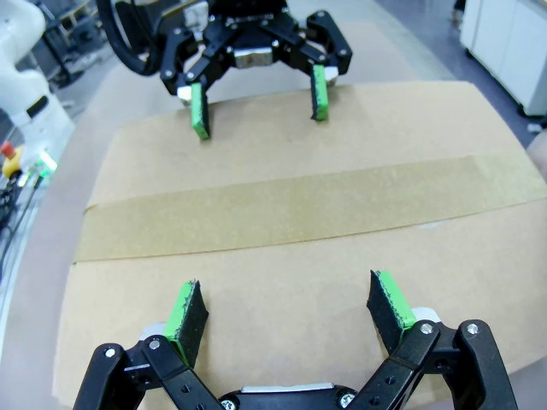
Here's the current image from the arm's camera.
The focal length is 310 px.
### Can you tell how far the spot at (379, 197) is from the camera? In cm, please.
Its depth is about 17.3cm.

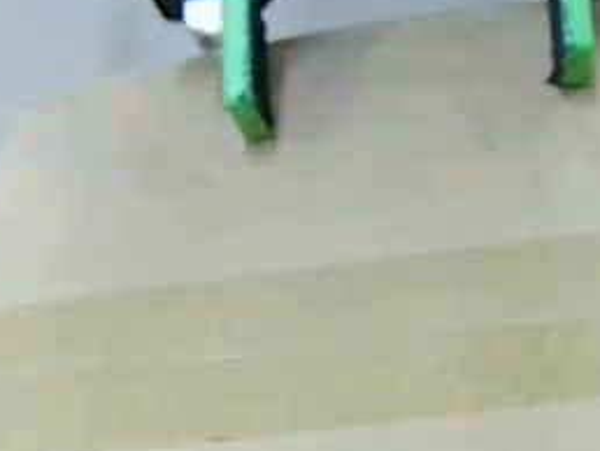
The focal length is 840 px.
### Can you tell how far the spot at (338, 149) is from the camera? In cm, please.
Its depth is about 21.9cm.

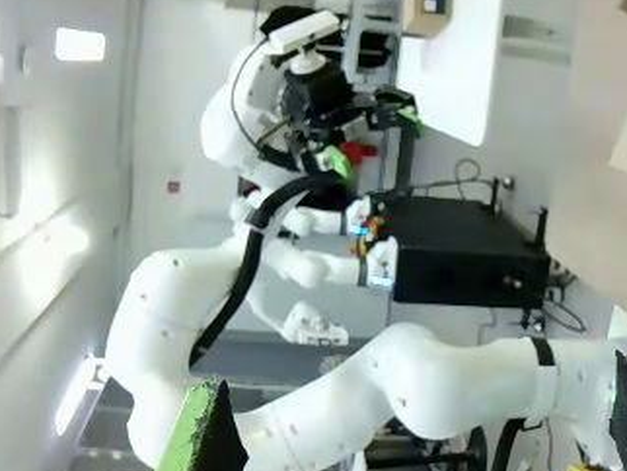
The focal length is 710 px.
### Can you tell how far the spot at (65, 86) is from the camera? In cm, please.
Its depth is about 373.3cm.

